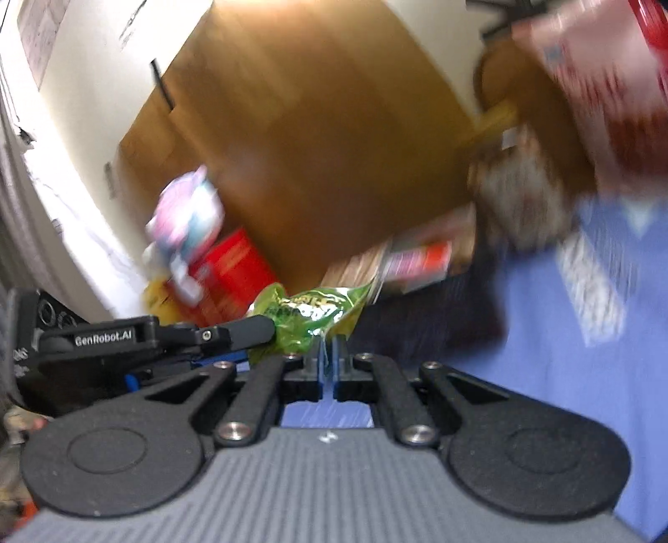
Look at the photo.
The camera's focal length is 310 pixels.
depth of pixel <242, 198> relative to pixel <554, 272>, how much more
Round it. -> Around 32 centimetres deeper.
depth of pixel <391, 228> relative to pixel <348, 24>, how much more
Round it. -> Around 16 centimetres deeper.
depth of pixel <277, 203> relative to pixel <316, 36>, how much more
Round it. -> Around 19 centimetres deeper.
